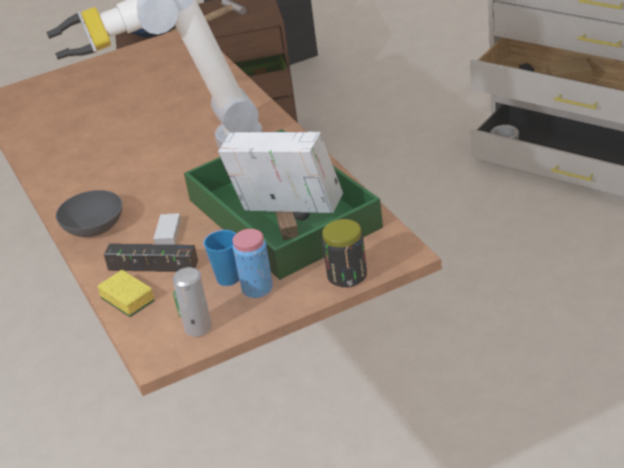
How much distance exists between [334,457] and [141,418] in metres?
0.582

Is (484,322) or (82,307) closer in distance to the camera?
(484,322)

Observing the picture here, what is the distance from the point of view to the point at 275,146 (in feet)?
7.651

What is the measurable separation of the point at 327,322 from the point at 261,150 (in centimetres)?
127.1

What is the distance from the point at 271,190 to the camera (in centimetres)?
240.8

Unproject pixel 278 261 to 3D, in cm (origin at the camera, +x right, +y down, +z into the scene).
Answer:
(-6.7, 5.5, 231.4)

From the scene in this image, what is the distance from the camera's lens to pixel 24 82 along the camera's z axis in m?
3.163

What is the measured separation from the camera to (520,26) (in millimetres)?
3926

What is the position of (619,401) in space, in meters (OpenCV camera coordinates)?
(0.827, 0.449, 3.123)

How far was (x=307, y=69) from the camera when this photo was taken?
481.6cm

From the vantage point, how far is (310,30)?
482.0 cm

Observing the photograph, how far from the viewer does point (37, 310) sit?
12.245 ft

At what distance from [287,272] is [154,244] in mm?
291

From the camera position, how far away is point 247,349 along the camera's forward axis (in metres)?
2.215

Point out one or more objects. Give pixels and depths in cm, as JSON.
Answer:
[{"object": "sponge", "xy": [126, 293], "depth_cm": 230.5}, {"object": "jar", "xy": [344, 253], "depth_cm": 223.8}]

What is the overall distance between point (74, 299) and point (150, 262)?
1435mm

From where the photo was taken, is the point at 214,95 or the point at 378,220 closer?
the point at 378,220
